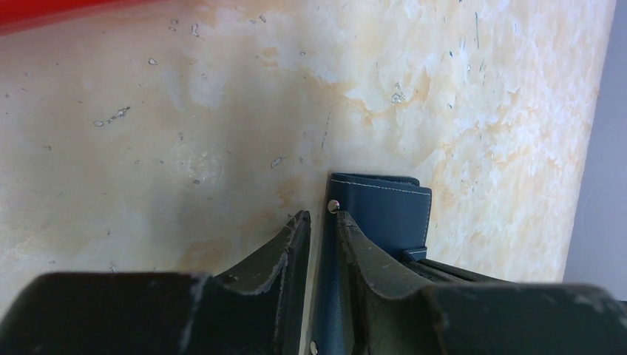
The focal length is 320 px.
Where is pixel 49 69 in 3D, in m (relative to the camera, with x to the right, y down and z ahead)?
(-0.076, -0.030, 0.089)

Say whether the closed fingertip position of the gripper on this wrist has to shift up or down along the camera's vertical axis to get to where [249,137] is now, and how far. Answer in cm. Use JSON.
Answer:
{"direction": "up", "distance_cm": 3.6}

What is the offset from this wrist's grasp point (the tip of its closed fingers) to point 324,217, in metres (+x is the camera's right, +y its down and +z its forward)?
(0.003, 0.001, 0.012)

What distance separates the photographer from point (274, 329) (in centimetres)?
8.8

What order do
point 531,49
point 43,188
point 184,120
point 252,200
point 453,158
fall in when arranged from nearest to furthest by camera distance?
point 43,188 → point 184,120 → point 252,200 → point 453,158 → point 531,49

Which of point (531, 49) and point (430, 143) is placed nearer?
point (430, 143)

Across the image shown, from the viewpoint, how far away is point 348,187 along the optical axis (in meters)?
0.156

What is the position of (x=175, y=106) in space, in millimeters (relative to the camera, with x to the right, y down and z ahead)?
(-50, -25, 111)

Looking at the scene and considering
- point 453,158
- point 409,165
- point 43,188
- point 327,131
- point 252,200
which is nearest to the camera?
point 43,188

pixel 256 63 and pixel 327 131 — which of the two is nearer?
pixel 256 63

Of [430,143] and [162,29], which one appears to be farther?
[430,143]

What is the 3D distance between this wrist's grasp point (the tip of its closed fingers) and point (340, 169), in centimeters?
3.0

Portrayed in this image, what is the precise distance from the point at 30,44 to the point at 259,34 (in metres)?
0.072

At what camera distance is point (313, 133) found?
0.150 meters

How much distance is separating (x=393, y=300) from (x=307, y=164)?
103 millimetres

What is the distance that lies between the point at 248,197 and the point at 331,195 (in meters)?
0.044

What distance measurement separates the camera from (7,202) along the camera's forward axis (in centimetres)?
8.8

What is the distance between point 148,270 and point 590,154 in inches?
23.57

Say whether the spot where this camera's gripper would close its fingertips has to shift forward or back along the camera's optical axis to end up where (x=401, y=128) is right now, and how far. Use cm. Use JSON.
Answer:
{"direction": "forward", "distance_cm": 4.1}

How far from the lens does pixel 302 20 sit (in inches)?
5.45

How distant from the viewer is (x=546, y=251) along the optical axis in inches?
16.14

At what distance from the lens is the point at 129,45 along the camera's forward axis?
0.329ft

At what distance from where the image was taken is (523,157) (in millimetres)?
316

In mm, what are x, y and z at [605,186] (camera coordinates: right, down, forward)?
(453, 15, 497)

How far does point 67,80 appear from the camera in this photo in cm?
9.2
